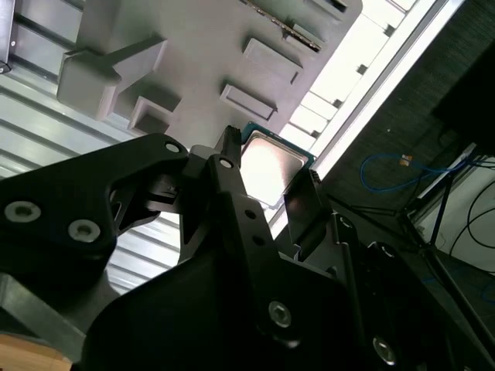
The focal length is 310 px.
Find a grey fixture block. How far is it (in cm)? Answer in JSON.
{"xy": [264, 56], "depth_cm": 28.2}
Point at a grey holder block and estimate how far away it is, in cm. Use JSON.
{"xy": [93, 79], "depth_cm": 16.9}
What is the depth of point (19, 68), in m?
0.309
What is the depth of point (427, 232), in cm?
130.4
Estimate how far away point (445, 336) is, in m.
0.086
